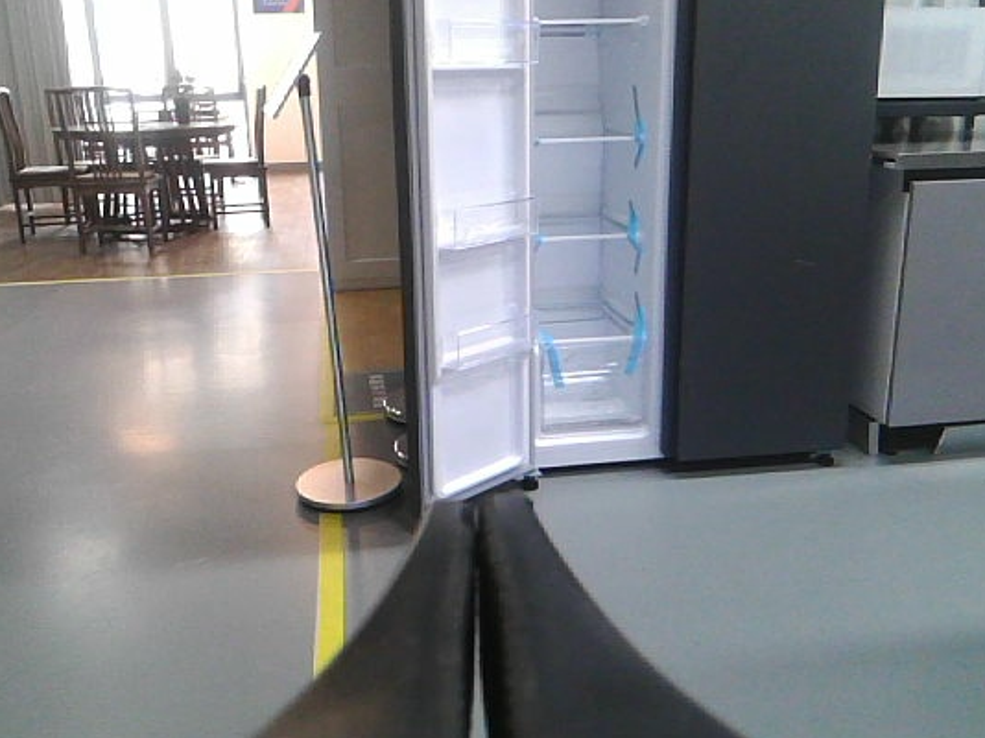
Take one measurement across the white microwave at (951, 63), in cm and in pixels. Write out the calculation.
True size ≈ 22.9 cm
Edges: (951, 8), (951, 96)
Apparent size = 96 − 8 = 88 px
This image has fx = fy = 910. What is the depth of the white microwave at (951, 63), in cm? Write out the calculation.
Distance = focal length × true size / apparent size = 910 × 22.9 / 88 = 236.8 cm
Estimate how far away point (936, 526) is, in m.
2.053
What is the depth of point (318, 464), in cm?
249.1
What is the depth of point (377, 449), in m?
2.569
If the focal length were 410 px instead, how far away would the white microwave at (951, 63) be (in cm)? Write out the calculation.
Distance = focal length × true size / apparent size = 410 × 22.9 / 88 = 106.7 cm
